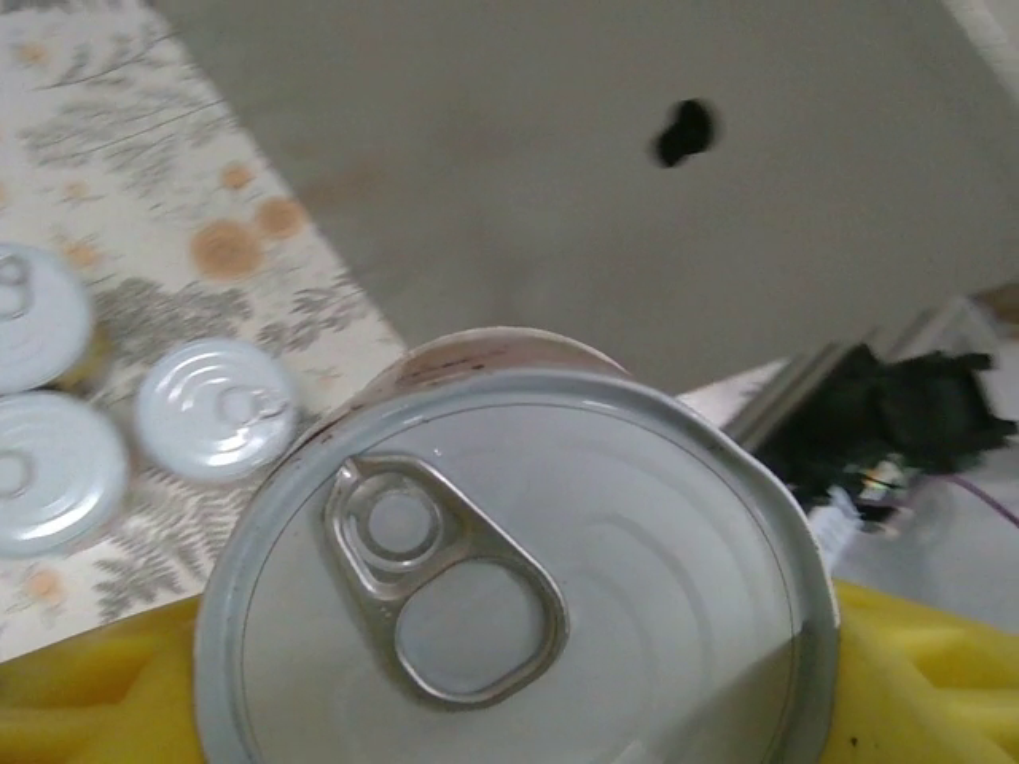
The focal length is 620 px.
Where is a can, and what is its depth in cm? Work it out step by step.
Pixel: (518, 561)
Edge pixels: (226, 546), (815, 546)
Size in pixels = 815 - 226 = 589 px
Physical size ≈ 6.4 cm
Distance = focal length · physical size / size in pixels = 620 · 6.4 / 589 = 6.7 cm
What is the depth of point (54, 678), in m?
0.06
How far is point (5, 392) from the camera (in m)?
0.28
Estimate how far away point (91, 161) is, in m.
0.38
